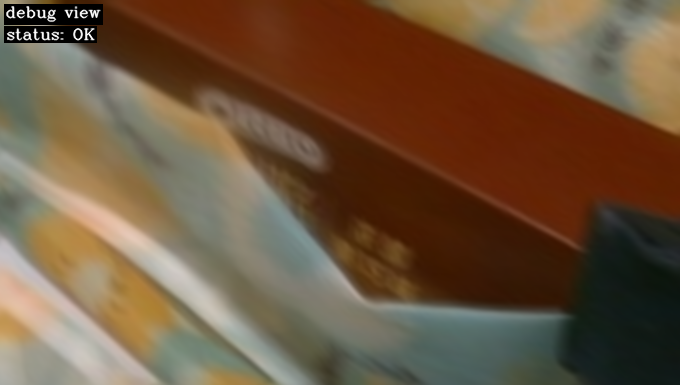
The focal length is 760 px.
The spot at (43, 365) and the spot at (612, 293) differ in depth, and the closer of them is the spot at (612, 293).
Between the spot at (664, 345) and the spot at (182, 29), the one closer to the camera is the spot at (664, 345).
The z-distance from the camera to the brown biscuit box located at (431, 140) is eighteen centimetres.
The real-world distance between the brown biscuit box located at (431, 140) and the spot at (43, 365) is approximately ten centimetres.
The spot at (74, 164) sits nineteen centimetres from the camera.
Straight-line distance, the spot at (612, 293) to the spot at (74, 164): fourteen centimetres.
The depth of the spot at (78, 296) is seventeen centimetres.
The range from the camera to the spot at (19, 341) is sixteen centimetres.
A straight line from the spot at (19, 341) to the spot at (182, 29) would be nine centimetres long.
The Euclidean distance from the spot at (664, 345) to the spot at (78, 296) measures thirteen centimetres.
